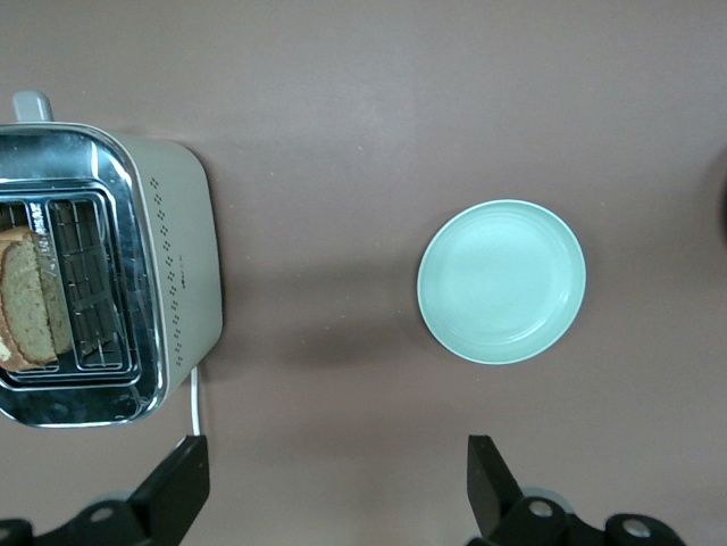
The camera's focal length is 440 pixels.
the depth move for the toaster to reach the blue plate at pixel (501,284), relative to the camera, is farther
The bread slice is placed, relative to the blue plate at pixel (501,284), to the left in this shot.
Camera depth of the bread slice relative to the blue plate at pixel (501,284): closer.
